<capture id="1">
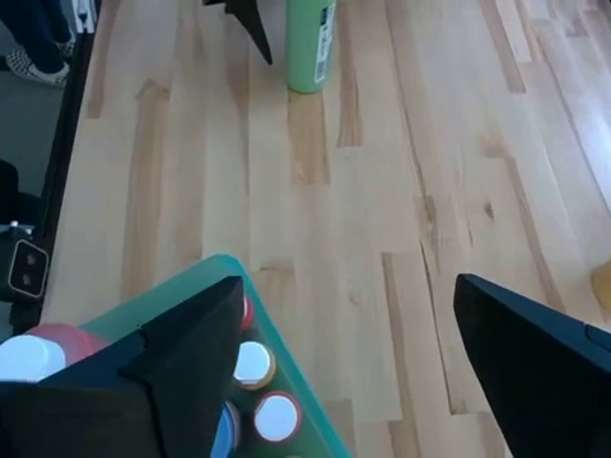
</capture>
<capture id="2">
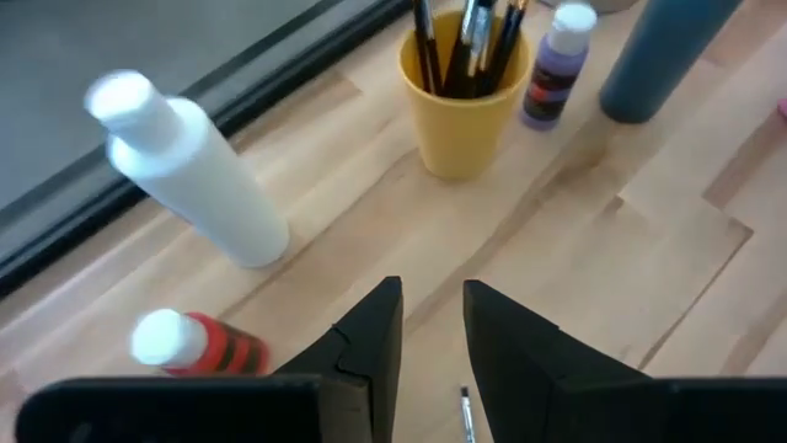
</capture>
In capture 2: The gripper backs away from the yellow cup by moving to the left.
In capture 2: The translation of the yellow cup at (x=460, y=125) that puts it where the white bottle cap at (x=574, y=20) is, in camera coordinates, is 7.4 cm right, 6.9 cm up and 0.7 cm forward.
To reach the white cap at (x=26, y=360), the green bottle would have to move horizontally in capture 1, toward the left.
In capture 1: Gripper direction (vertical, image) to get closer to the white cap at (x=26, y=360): down.
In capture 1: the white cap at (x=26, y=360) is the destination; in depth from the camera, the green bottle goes closer
